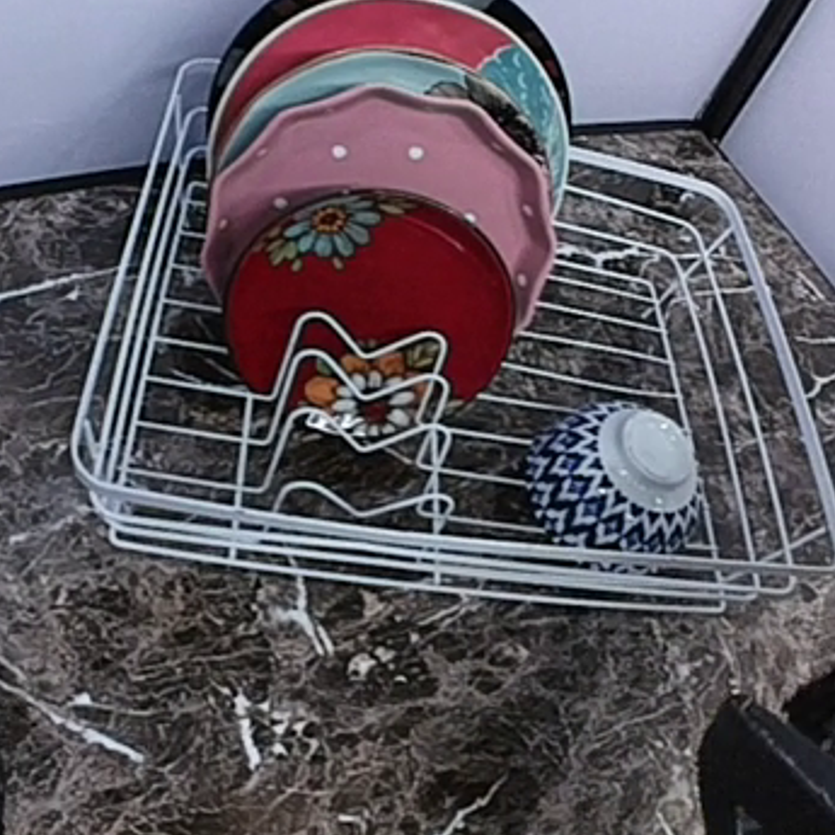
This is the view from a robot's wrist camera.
Moving the red plate at <381, 260> over to the blue-and-white patterned bowl at <611, 475> requires a horizontal shift in the frame to the right.
In the image, the blue-and-white patterned bowl at <611, 475> is, relative to the pink plate at <373, 136>, on the right.
Along the image's vertical axis, the blue-and-white patterned bowl at <611, 475> is displaced from the pink plate at <373, 136> in this direction: down.
